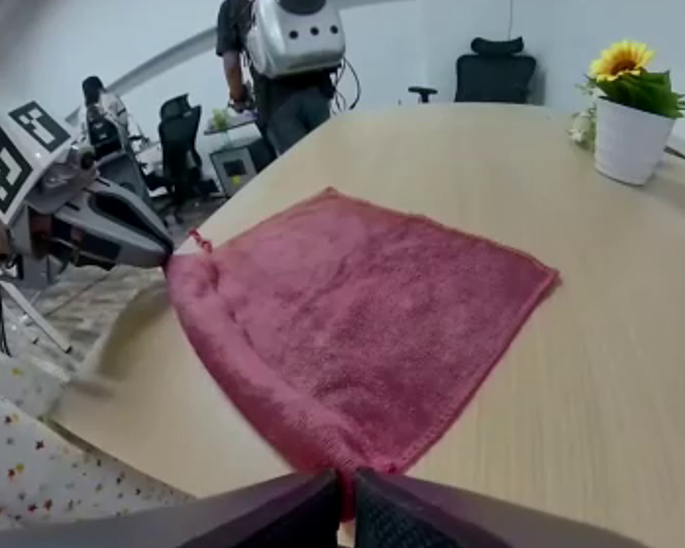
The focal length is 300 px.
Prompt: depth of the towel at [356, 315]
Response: 19.2 centimeters

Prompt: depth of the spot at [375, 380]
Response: 15.0 centimeters

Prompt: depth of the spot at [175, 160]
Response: 221.4 centimeters

